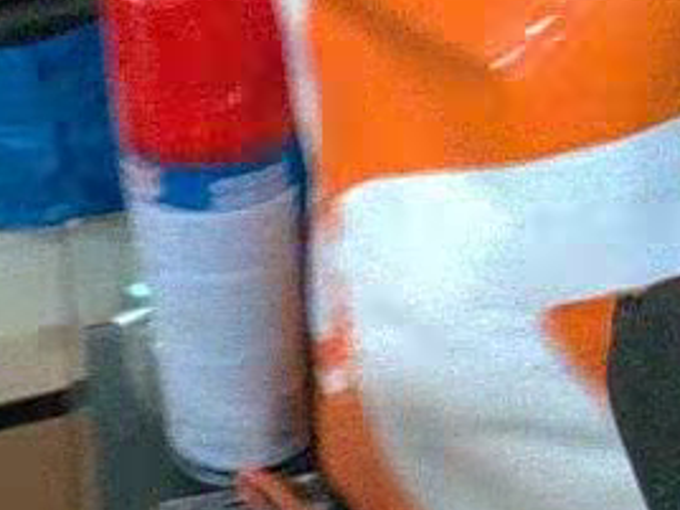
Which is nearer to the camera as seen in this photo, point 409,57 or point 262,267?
point 409,57

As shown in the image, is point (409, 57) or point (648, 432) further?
point (409, 57)

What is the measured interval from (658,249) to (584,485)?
59mm

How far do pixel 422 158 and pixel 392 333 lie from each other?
45mm

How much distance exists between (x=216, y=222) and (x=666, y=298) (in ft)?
0.724

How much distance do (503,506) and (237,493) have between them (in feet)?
0.483

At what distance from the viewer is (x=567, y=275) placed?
0.203 m

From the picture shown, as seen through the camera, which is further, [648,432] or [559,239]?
[559,239]

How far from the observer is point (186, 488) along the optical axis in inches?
14.64

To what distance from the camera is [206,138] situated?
28.8cm

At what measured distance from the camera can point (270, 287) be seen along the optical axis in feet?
1.032

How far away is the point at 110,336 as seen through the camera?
44.4 cm

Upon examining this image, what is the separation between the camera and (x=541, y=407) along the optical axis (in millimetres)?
220

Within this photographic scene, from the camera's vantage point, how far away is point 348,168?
0.247m

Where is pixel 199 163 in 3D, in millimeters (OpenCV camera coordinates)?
(-41, -26, 296)

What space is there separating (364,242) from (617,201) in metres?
0.070

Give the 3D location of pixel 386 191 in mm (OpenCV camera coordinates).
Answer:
(10, -14, 233)

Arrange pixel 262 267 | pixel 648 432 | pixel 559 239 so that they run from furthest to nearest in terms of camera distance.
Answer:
1. pixel 262 267
2. pixel 559 239
3. pixel 648 432

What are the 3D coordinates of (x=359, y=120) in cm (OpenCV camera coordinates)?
(0.4, -3.1, 23.8)

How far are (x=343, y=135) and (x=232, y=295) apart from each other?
0.303 feet

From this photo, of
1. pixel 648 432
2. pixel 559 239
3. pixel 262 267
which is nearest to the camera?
pixel 648 432

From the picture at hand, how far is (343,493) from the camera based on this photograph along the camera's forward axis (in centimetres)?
33.4

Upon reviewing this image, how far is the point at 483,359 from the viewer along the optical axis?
223 mm
